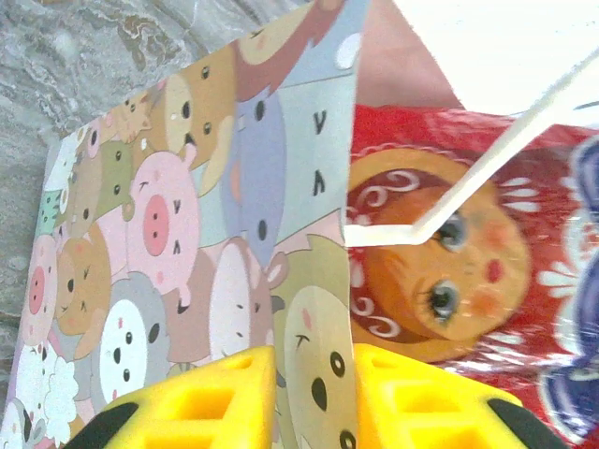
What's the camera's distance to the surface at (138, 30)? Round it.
32 centimetres
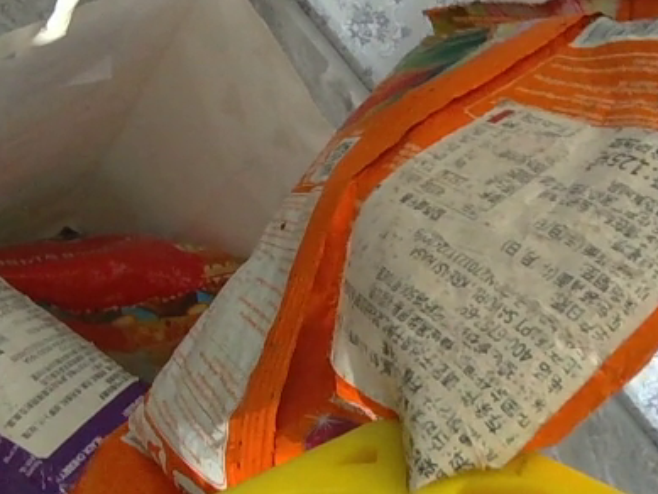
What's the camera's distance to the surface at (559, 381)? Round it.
7 centimetres
